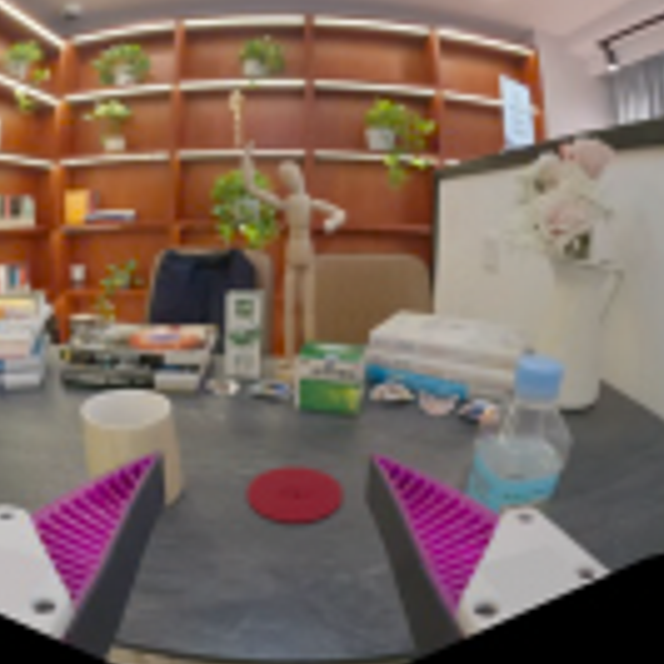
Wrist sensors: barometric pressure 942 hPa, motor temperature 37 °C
Q: How far back from the lens is the red round coaster near x=297, y=496 (centimeters)?
A: 38.3 centimetres.
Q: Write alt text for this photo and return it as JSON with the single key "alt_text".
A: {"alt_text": "Gripper view of a dark table with a red disc, a pale cup, a bottle and a wooden mannequin in front of plant-filled shelves"}
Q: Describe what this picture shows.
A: A two-fingered gripper with magenta ridged pads reaches over a dark table holding a cup, a red disc, a bottle, books, boxes, a wooden figure and a vase of flowers, with wooden shelves of plants behind.
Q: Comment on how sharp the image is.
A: The image is blurry and low in resolution, so fine details and text can't be made out.
Q: Estimate the camera's range to the white container near x=132, y=436. Answer in centimeters.
A: 31.2 centimetres.
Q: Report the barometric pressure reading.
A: The barometric pressure reading is 942 hPa.
Q: Which is nearer in depth, the green box near x=332, y=376 or point x=406, y=217?
A: The green box near x=332, y=376.
Q: which one closer to camera, the blue cap near x=541, y=381 or point x=436, y=37?
A: The blue cap near x=541, y=381.
